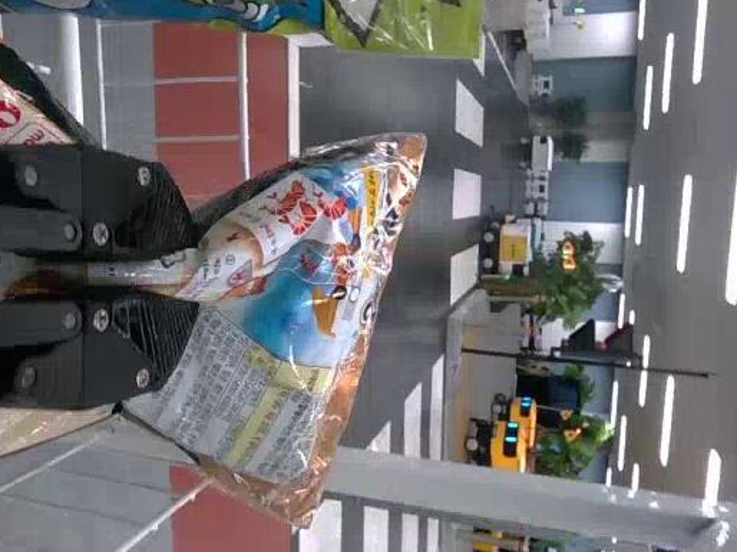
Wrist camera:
the surface at x=247, y=316 distance from lens = 16.7 cm
the surface at x=509, y=515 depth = 23.3 cm
camera depth of the surface at x=572, y=531 = 22.6 cm
measured depth of the surface at x=346, y=19 = 21.4 cm
deeper object, the surface at x=264, y=320 vs the surface at x=443, y=6 = the surface at x=443, y=6
the surface at x=509, y=515 / the surface at x=346, y=19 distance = 21.0 cm
